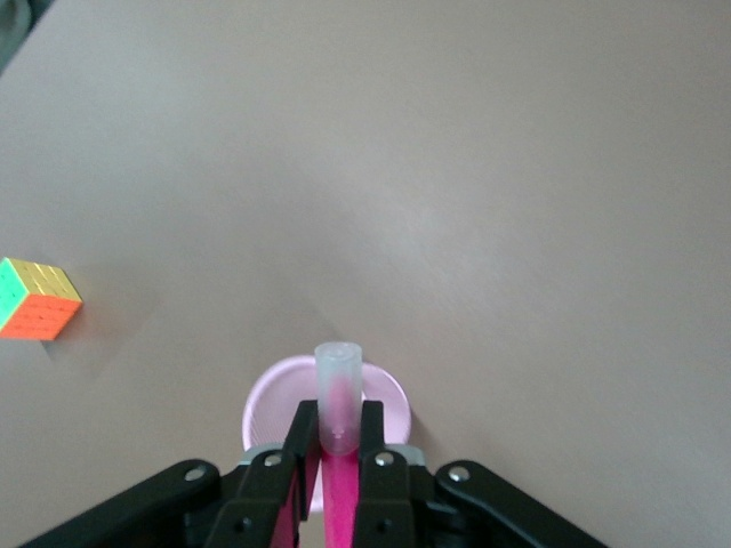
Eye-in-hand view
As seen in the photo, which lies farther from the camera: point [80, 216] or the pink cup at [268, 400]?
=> Point [80, 216].
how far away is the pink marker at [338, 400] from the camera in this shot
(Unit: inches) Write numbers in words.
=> Six inches.
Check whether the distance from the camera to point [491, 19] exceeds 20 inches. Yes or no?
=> No.
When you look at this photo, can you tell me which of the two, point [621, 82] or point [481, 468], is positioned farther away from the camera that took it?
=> Point [621, 82].
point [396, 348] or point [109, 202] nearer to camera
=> Point [396, 348].
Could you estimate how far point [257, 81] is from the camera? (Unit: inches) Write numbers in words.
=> Eighteen inches.
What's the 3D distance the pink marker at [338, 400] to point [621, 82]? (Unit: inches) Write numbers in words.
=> Thirteen inches.
